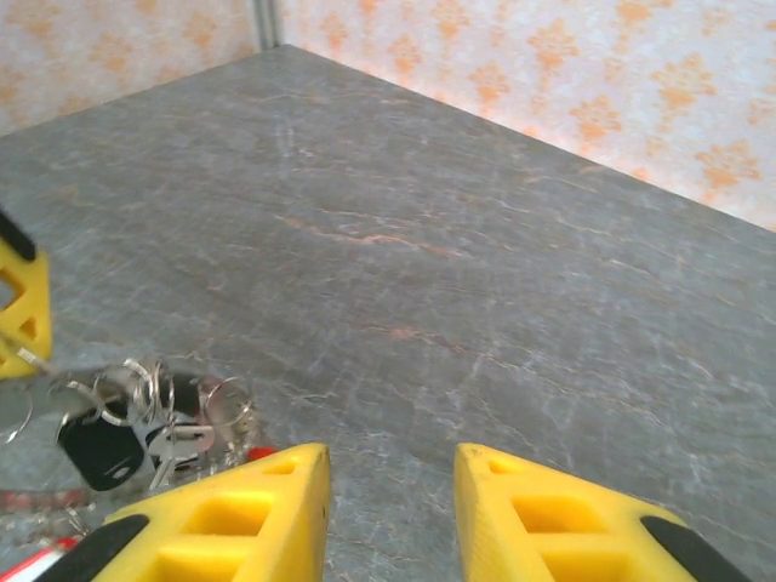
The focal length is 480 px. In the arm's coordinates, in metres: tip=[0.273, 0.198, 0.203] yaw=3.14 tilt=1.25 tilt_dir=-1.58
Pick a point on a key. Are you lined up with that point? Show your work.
Key: pixel (92, 437)
Going straight down, the gripper lands: below the image
Error right in the image ≈ -0.108 m
Error up in the image ≈ 0.042 m
Image right, in the arm's axes = (cos(yaw), sin(yaw)) = (cos(3.14), sin(3.14)) = (-1.000, 0.002)
Image up, in the arm's axes = (-sin(yaw), cos(yaw)) = (-0.002, -1.000)
Move = error right × image right + error up × image up = -0.108 × (-1.000, 0.002) + 0.042 × (-0.002, -1.000) = (0.108, -0.042) m
Goal = tip + move = (0.273, 0.198) + (0.108, -0.042) = (0.381, 0.156) m
Length of the move = √(0.108² + (-0.042)²) = 0.116 m
Lined up (within 0.02 m)? 0.116 ≥ 0.02, so no
